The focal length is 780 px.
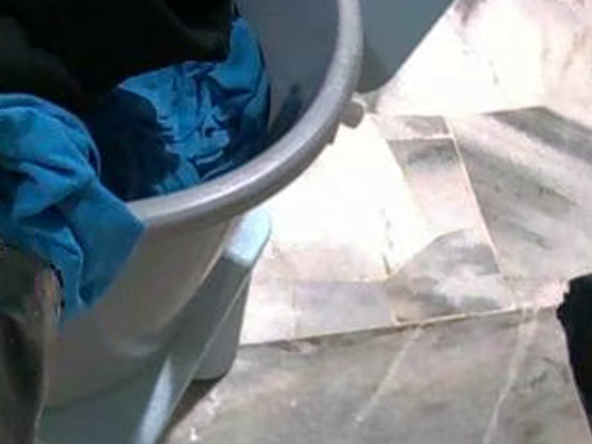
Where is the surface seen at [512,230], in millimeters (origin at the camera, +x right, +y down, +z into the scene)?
(307, 14, 1121)

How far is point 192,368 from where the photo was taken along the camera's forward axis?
631mm

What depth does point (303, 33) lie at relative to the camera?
0.466 metres

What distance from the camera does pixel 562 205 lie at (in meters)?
1.172

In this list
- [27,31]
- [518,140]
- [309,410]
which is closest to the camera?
[27,31]

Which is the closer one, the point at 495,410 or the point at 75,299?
the point at 75,299

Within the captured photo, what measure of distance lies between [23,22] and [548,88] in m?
1.139

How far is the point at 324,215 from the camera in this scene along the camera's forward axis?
104.9 cm

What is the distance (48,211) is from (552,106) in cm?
112.8

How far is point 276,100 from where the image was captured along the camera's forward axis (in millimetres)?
493

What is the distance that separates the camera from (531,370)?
1.010m

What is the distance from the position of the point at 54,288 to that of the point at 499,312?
0.999 metres

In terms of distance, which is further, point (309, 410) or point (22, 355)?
point (309, 410)

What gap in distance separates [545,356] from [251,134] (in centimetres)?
68.0

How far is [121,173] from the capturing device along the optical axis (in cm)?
40.6

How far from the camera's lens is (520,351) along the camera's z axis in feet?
3.348

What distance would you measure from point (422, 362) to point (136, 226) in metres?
0.728

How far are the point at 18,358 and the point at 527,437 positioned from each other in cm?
96.4

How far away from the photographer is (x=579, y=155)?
123.4 cm

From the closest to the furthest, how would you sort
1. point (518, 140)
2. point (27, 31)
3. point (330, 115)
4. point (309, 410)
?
point (27, 31)
point (330, 115)
point (309, 410)
point (518, 140)

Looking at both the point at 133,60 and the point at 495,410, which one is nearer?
the point at 133,60

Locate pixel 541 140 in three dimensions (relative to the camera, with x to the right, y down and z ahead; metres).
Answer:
(0.379, -0.124, 1.229)

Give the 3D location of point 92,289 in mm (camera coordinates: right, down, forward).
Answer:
(-83, 28, 310)
